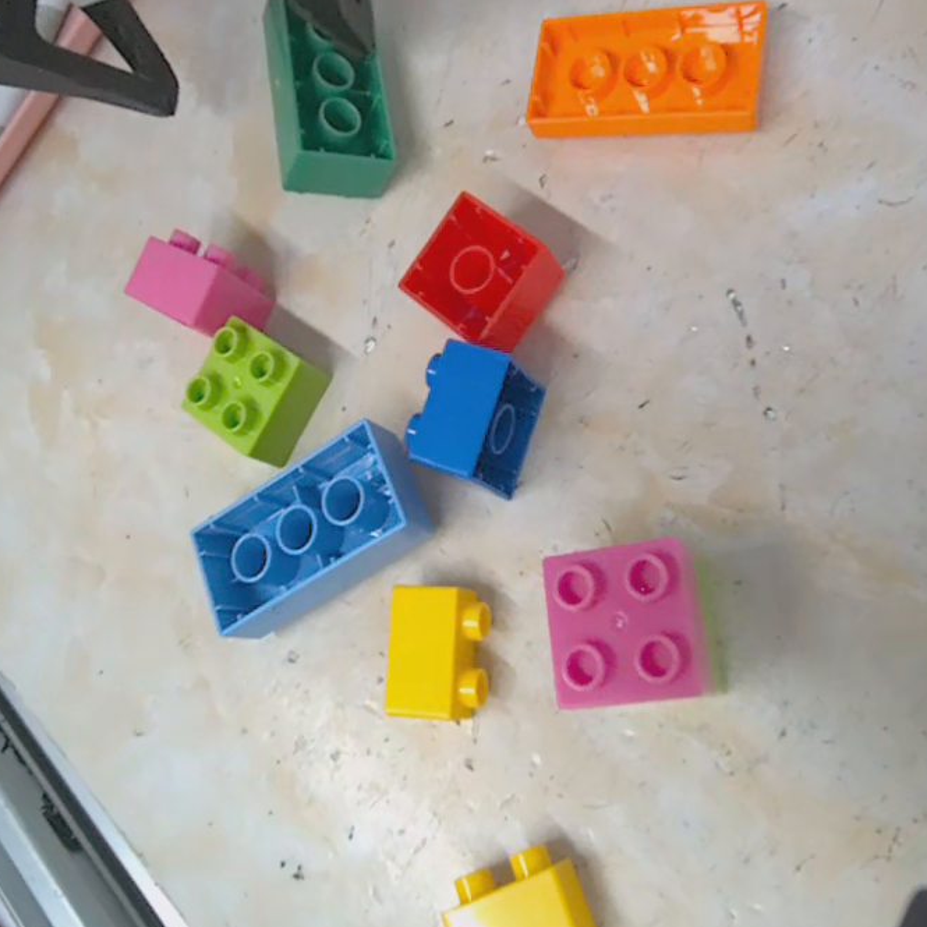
I need the width of the pink brick @ x=625, y=609. Answer: 3.3 cm
Which one is deeper in the image, the pink brick @ x=625, y=609 or the small blue brick @ x=336, y=517? Answer: the small blue brick
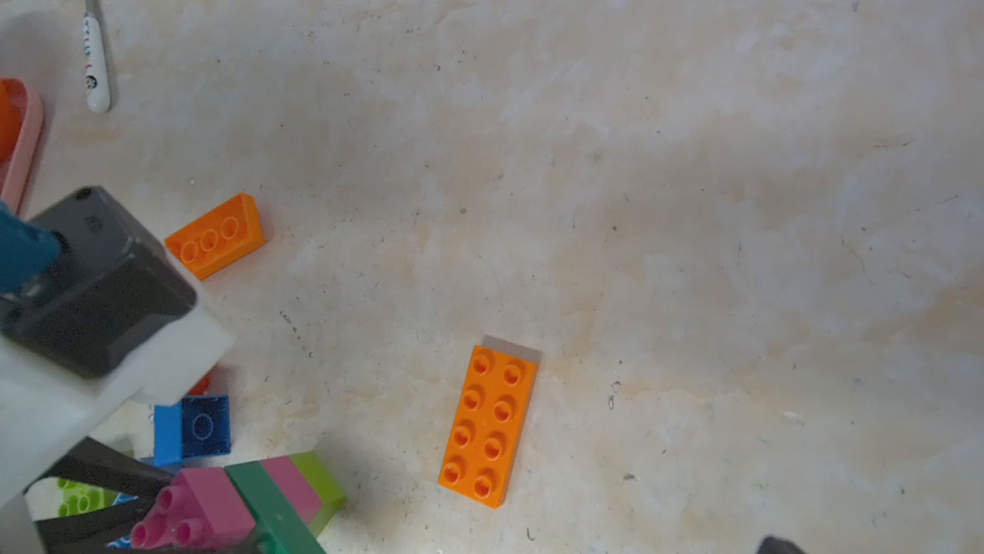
I need the width of the studs-up orange long brick @ x=483, y=440. Answer: 3.2 cm
